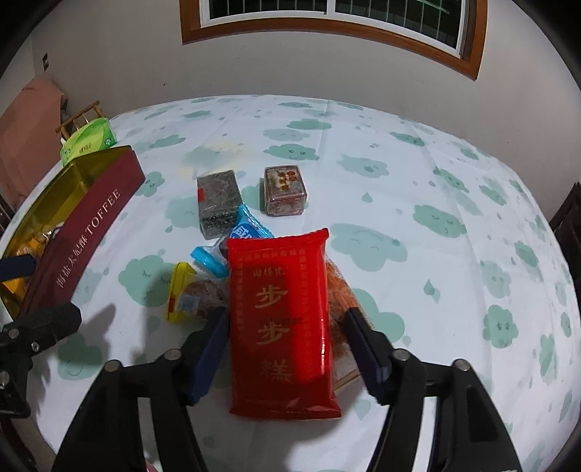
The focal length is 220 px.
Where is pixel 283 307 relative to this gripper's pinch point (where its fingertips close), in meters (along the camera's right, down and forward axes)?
(-0.003, -0.008, -0.019)

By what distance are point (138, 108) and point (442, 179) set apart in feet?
5.578

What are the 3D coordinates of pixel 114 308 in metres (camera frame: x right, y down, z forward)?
(-0.137, 0.046, 0.136)

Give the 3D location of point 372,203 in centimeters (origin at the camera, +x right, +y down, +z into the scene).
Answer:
(8.5, -4.7, 20.5)

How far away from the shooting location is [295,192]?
0.176m

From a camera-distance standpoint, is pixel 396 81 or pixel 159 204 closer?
pixel 159 204

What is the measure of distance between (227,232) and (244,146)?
0.154 m

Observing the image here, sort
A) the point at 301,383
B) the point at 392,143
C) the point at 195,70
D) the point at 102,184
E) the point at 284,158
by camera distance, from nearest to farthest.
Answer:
the point at 301,383 < the point at 102,184 < the point at 284,158 < the point at 392,143 < the point at 195,70

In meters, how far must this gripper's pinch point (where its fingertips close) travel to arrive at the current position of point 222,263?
0.052

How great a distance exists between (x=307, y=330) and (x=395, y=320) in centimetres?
7.5

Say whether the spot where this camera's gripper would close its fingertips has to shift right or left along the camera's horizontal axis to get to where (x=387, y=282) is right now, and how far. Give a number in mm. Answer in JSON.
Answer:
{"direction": "right", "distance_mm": 76}

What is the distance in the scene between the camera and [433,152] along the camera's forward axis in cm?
29.4

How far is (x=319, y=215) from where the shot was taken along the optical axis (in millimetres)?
194

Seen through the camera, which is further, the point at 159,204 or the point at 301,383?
the point at 159,204

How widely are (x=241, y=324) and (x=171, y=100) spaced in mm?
1482

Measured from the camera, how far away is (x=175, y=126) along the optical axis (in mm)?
332

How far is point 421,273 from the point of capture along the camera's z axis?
159mm

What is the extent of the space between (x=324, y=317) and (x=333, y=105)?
0.454m

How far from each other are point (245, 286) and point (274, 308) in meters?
0.020

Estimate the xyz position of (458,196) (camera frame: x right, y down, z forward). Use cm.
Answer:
(23.0, -7.3, 22.6)

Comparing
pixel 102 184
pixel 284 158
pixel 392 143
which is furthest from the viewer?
pixel 392 143

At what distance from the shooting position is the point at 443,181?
0.795 feet

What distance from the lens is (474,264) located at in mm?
164

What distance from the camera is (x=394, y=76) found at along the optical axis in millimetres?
720

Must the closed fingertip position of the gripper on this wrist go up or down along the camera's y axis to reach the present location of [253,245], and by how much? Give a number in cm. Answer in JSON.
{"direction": "up", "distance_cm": 4.0}

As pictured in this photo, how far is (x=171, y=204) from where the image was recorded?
20.3 cm
